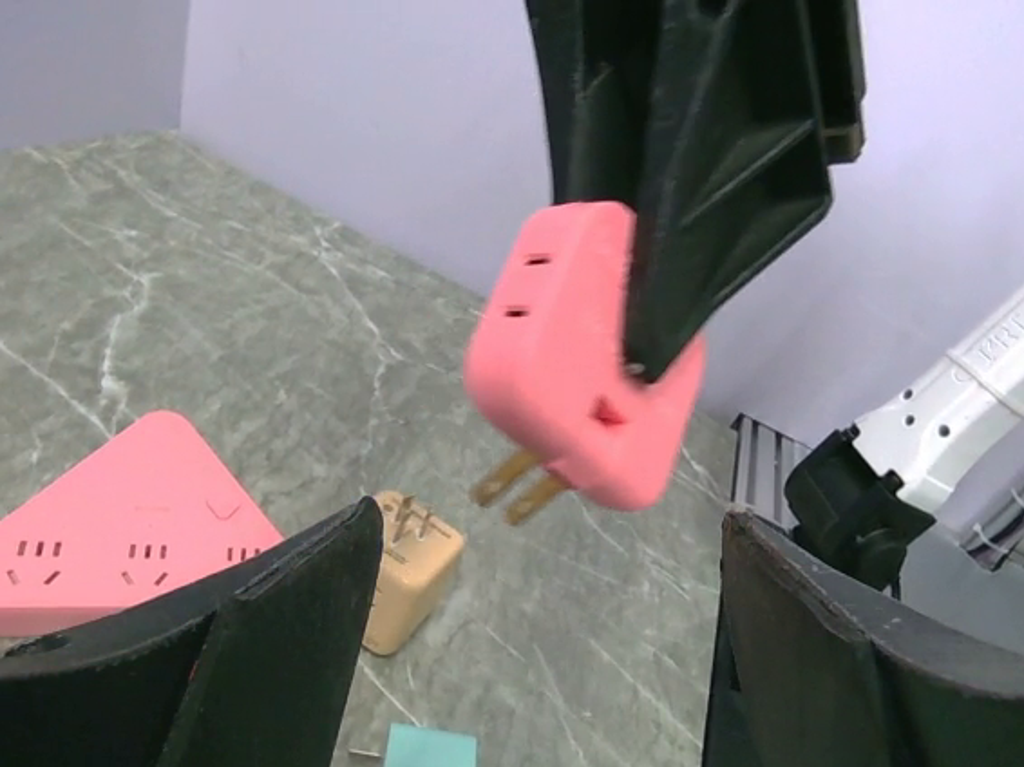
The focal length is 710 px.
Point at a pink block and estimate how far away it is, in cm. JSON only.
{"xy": [151, 514], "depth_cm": 34.4}
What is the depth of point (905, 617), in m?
0.091
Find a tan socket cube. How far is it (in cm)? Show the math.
Position in the image: (420, 550)
Edge pixels: (410, 636), (421, 505)
Size in pixels = √((421 - 410)² + (636 - 505)²) = 131 px
Actual size ≈ 7.0 cm
Distance = focal length × actual size / size in pixels = 710 × 7.0 / 131 = 37.9 cm
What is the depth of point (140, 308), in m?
0.517
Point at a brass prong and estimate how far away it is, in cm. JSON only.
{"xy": [489, 489], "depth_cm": 15.7}
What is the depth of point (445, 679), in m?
0.387
